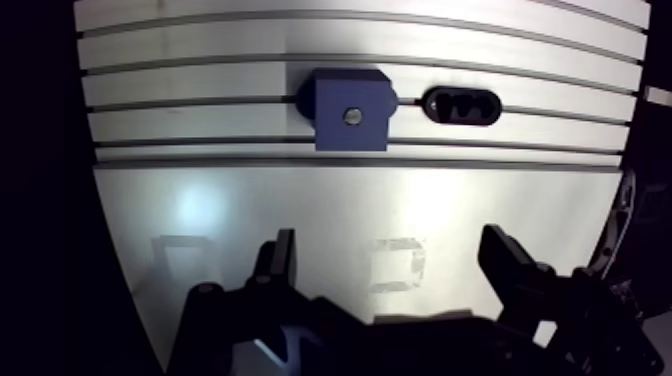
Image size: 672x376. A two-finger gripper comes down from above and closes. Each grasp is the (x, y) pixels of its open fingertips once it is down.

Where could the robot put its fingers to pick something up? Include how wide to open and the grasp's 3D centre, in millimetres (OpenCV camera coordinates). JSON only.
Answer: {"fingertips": [[462, 131], [466, 85]], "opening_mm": 58, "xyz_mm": [173, -100, 434]}

